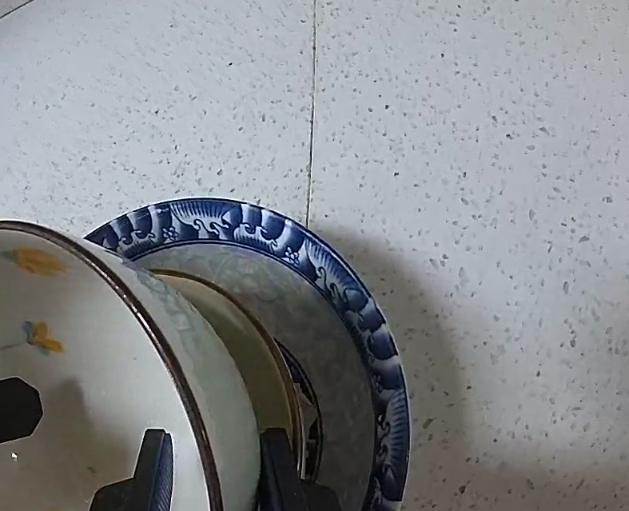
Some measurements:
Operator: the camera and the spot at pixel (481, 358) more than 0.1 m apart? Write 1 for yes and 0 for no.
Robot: 1
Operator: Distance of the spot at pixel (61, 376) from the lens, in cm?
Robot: 15.1 cm
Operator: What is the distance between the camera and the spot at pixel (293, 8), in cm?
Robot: 32.9 cm
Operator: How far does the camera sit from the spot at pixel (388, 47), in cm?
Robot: 29.3 cm
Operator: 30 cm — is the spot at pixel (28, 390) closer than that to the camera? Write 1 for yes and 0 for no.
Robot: 1
